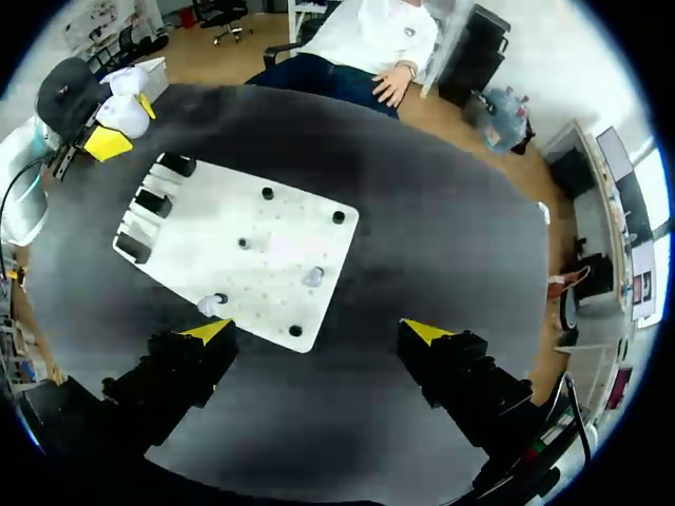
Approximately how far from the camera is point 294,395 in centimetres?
18.8

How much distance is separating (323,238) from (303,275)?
0.043m

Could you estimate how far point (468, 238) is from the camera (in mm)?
249

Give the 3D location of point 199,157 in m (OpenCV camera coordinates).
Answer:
(-0.171, -0.121, 0.254)

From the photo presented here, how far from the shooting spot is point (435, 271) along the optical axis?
0.234m

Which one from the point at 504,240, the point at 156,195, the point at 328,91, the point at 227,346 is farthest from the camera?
the point at 328,91

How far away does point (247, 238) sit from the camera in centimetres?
22.1

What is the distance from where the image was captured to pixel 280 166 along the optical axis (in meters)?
0.255

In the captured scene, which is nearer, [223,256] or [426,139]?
[223,256]

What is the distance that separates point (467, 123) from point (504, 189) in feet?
5.505

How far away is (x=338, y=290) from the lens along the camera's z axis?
22.0 centimetres

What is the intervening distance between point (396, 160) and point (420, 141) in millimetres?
66

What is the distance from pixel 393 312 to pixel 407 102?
1720 mm

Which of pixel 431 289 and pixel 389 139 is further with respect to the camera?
pixel 389 139

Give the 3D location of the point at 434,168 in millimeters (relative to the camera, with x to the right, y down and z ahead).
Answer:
(152, -109, 273)

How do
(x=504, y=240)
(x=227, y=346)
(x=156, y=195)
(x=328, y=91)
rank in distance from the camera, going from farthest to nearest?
(x=328, y=91) > (x=504, y=240) > (x=156, y=195) > (x=227, y=346)

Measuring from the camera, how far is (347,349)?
205 mm

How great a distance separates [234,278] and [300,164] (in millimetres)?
152

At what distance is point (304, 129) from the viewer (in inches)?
10.82

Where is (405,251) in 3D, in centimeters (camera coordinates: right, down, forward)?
(8.9, 0.6, 23.7)

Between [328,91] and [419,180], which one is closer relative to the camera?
[419,180]

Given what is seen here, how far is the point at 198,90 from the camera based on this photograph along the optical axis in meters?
0.301

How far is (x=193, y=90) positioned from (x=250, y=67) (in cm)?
171.1
